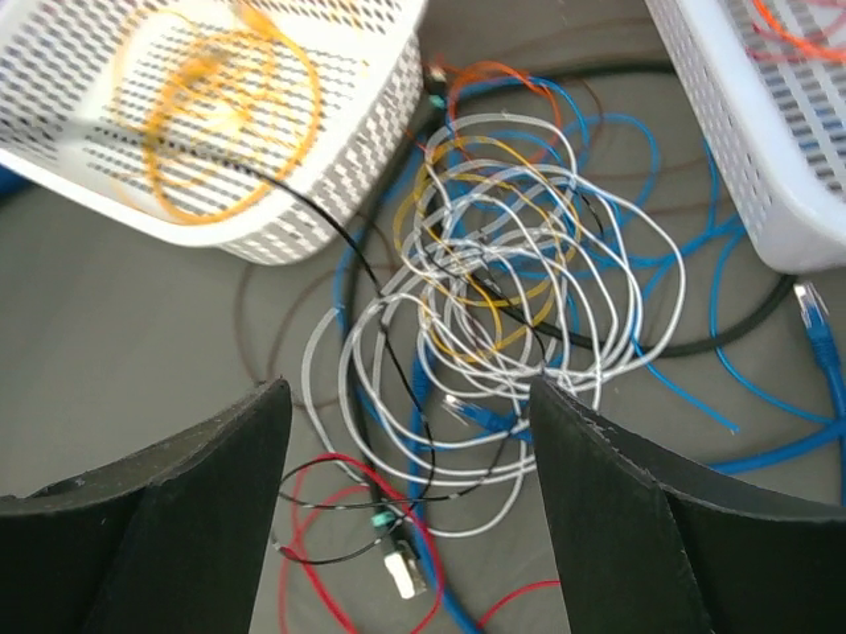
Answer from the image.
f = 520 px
The lateral shift required before the jaws line up with the orange coil at (225, 119) is 6.1in to the left.
Projected onto the approach axis, the distance from the fingertips to the orange coil at (225, 119) comes to 12.2in.
